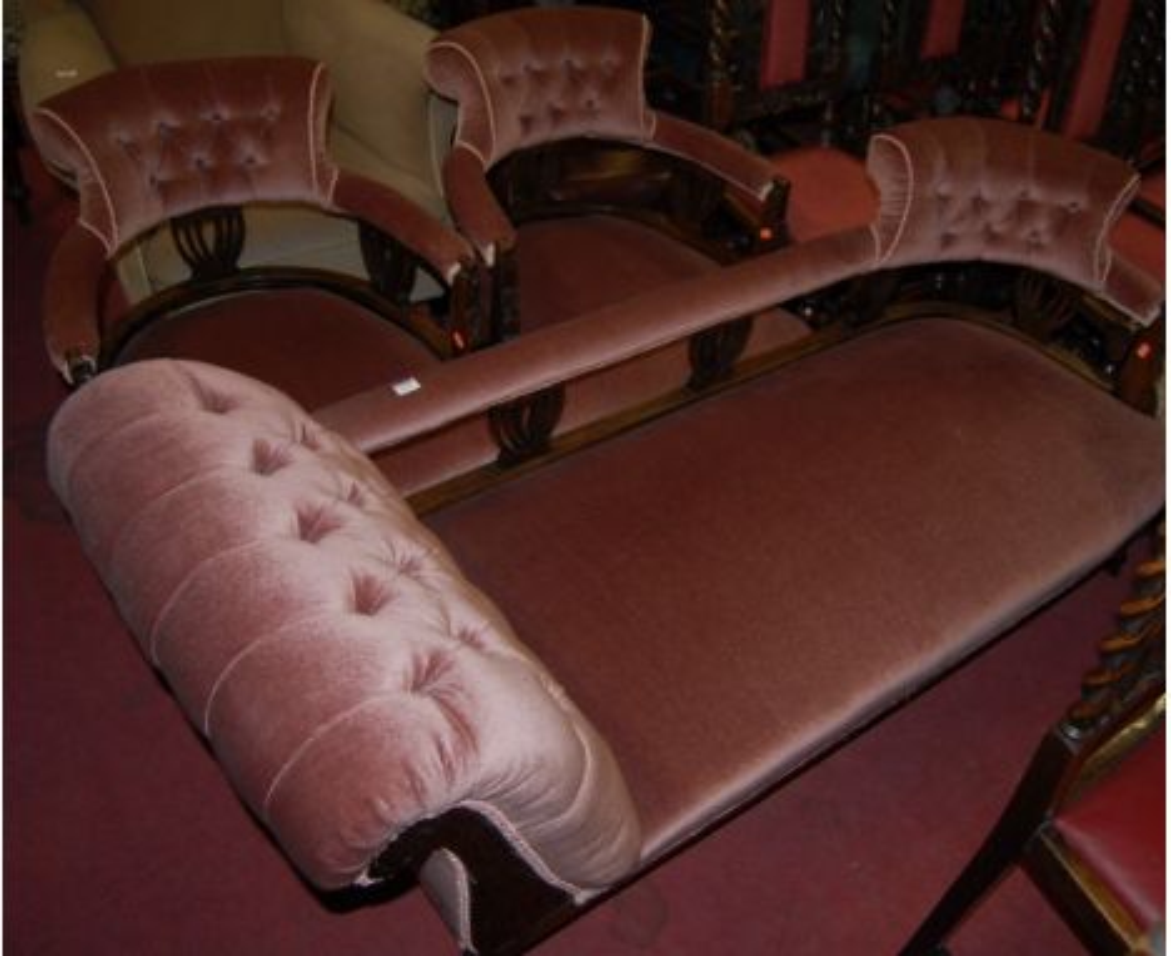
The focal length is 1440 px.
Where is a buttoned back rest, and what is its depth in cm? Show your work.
Pixel: (324, 631)
Endpoints: (73, 396), (594, 887)
Apparent size = √((594 - 73)² + (887 - 396)²) = 716 px
Actual size ≈ 64.6 cm
Distance = focal length × actual size / apparent size = 1440 × 64.6 / 716 = 129.9 cm
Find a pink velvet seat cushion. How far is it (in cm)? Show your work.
Pixel: (288, 344)
Endpoints: (136, 336), (436, 359)
Apparent size = √((436 - 136)² + (359 - 336)²) = 301 px
Actual size ≈ 43.0 cm
Distance = focal length × actual size / apparent size = 1440 × 43.0 / 301 = 205.7 cm
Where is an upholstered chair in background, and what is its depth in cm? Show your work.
Pixel: (201, 198)
Endpoints: (31, 123), (461, 344)
Apparent size = √((461 - 31)² + (344 - 123)²) = 483 px
Actual size ≈ 69.2 cm
Distance = focal length × actual size / apparent size = 1440 × 69.2 / 483 = 206.3 cm
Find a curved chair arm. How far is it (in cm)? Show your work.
Pixel: (73, 304)
Endpoints: (71, 384), (78, 223)
Apparent size = √((78 - 71)² + (384 - 223)²) = 161 px
Actual size ≈ 20.6 cm
Distance = focal length × actual size / apparent size = 1440 × 20.6 / 161 = 184.2 cm
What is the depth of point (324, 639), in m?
1.26
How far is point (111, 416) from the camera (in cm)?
140.3
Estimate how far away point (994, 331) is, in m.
2.18
